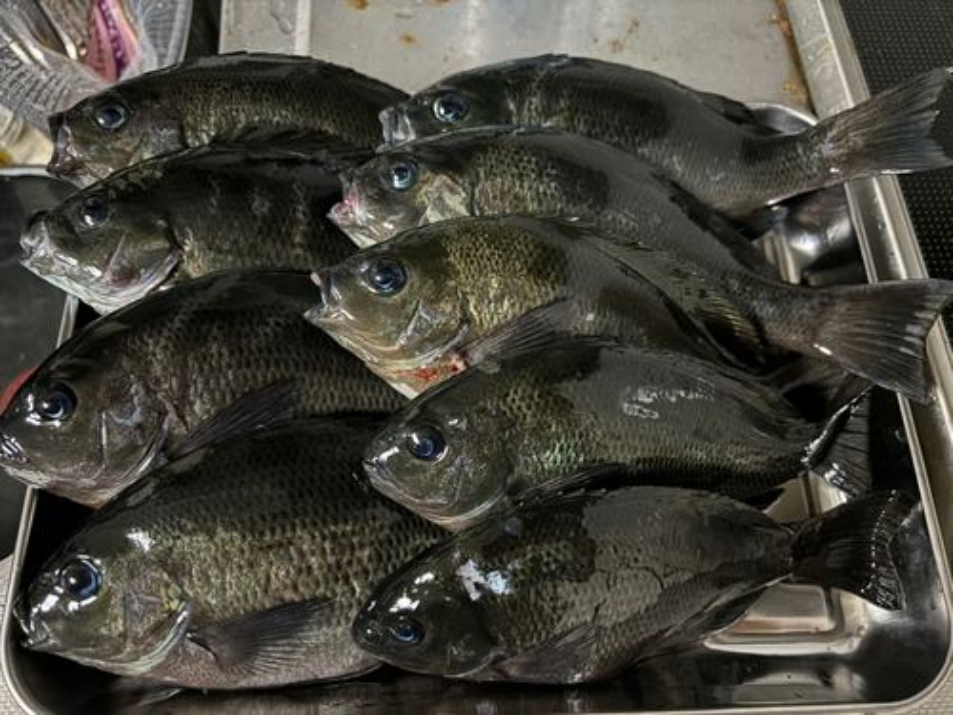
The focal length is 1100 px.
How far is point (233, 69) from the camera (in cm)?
69.7
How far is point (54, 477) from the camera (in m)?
0.579
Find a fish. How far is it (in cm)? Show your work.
Pixel: (612, 582)
Opposite edges: (353, 628), (902, 525)
Span in the image = sqrt((902 - 353)^2 + (628 - 525)^2) = 559 px
Real span ≈ 28.0 cm
Distance from the camera = focal length * real span / span in the image = 1100 * 28.0 / 559 = 55.1 cm
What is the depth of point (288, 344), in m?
0.603
